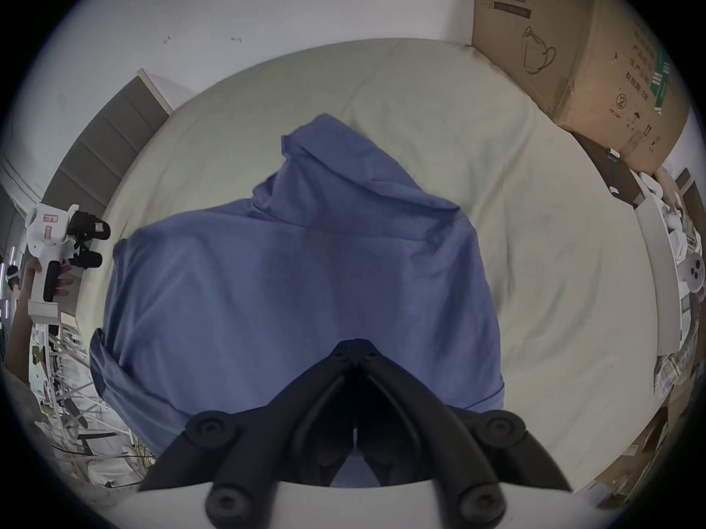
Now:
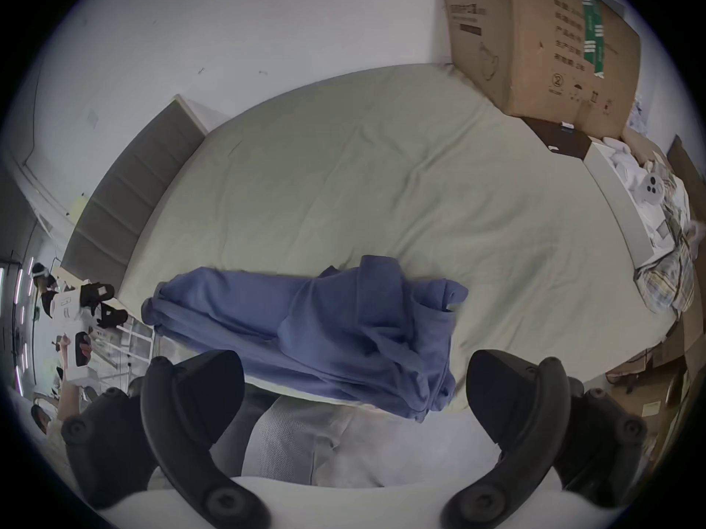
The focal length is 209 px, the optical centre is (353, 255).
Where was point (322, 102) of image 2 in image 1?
[303, 73]
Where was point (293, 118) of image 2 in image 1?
[260, 93]
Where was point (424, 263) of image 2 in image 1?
hidden
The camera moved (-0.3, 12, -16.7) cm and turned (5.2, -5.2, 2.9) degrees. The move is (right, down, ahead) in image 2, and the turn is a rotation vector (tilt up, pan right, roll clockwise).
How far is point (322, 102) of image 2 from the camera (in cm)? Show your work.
Same point in image 1: (303, 73)
Lens distortion: too large to triangulate
Estimated depth: about 60.2 cm
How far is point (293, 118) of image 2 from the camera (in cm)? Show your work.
Same point in image 1: (260, 93)
Lens distortion: too large to triangulate
Estimated depth: about 59.2 cm
